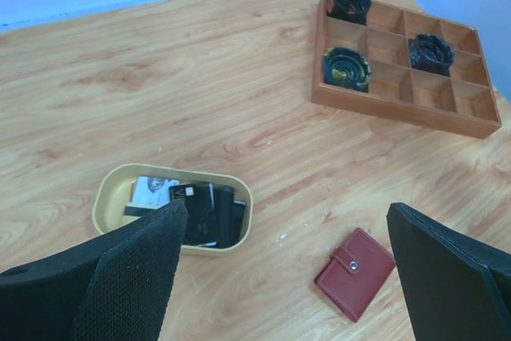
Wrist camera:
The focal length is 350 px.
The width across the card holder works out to 3.0in.
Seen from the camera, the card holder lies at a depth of 18.2in.
